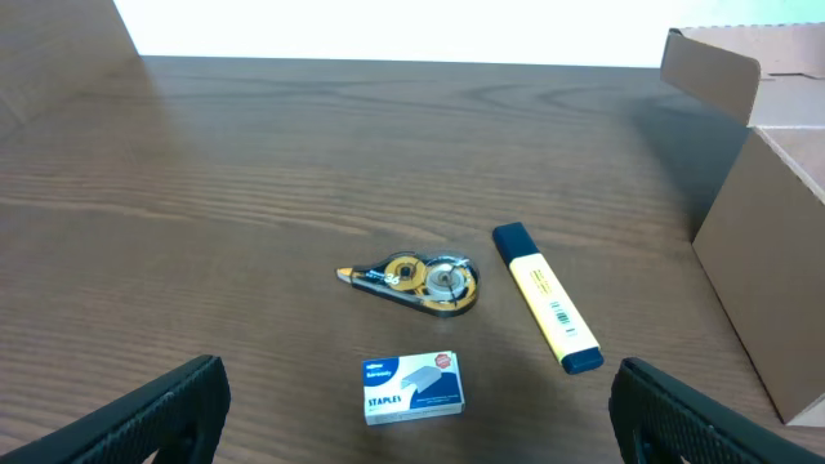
How far ahead of the fingertips, in the direction they point, is the yellow highlighter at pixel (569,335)? Answer in m.
Answer: About 0.121 m, forward only.
From the jaws, how far left or right is the yellow highlighter? Answer in m.
Answer: Looks like 0.089 m to the right.
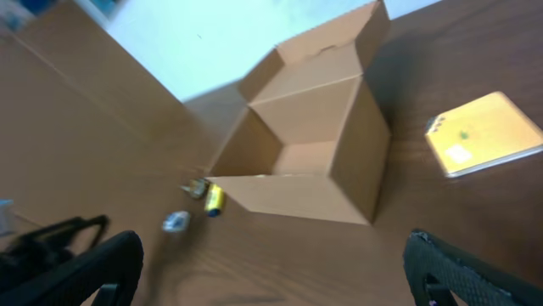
How far ahead of the fingertips, in the direction they point, is the yellow spiral notepad? Answer in m.
Answer: About 0.183 m, forward only.
From the jaws, how far left or right is the yellow spiral notepad? Answer in m.
Answer: Looks like 0.212 m to the right.
